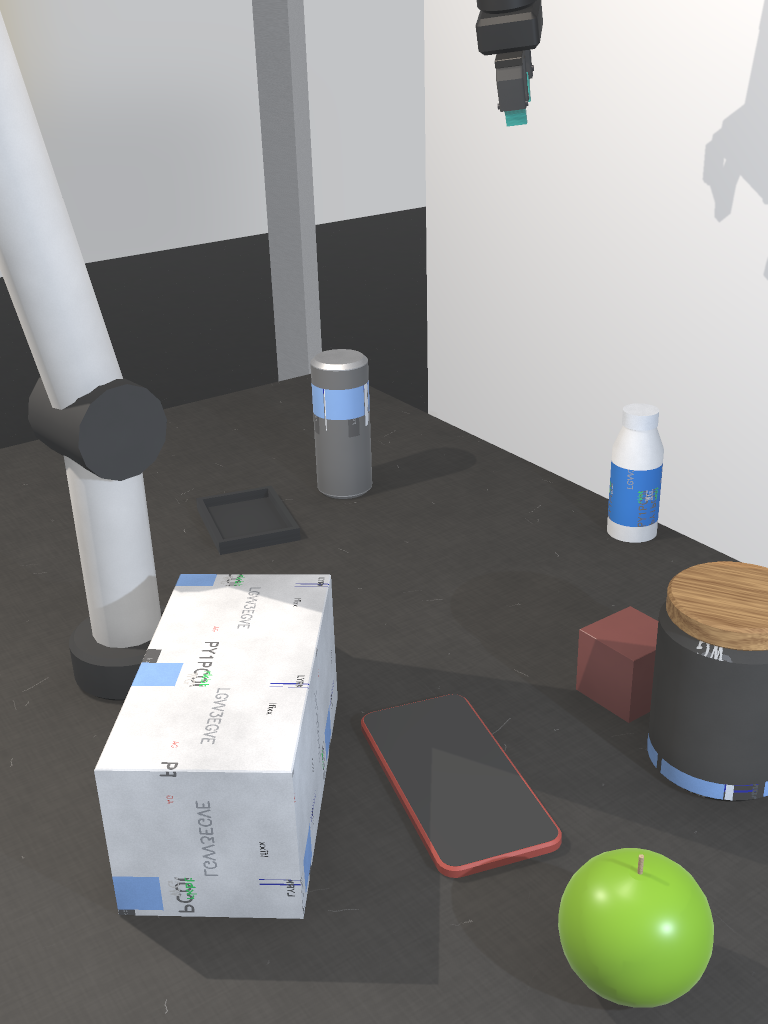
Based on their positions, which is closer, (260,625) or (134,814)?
(134,814)

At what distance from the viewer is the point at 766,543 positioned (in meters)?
1.13

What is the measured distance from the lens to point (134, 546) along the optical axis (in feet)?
2.53

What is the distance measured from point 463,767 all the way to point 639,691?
5.26 inches

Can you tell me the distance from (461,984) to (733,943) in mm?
144

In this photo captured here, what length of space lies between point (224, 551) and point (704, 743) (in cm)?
47.0

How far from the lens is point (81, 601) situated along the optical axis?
928 mm

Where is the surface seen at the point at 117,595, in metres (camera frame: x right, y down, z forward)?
(-0.182, 0.057, 0.780)

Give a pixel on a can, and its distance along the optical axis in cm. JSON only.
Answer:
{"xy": [342, 423], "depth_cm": 105.3}

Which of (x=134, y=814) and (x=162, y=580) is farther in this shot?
(x=162, y=580)

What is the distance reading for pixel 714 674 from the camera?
650 mm

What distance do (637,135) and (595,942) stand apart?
0.84 m

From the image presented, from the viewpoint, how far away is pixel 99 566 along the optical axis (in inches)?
30.38

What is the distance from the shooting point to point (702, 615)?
25.61 inches

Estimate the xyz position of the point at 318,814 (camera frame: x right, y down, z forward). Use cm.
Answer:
(-3.9, 18.0, 68.3)

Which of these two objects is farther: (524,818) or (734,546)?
(734,546)

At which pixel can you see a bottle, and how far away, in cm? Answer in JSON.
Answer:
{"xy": [636, 476], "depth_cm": 96.7}

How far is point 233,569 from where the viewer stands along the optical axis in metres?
0.97

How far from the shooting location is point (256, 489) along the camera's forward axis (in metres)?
1.09
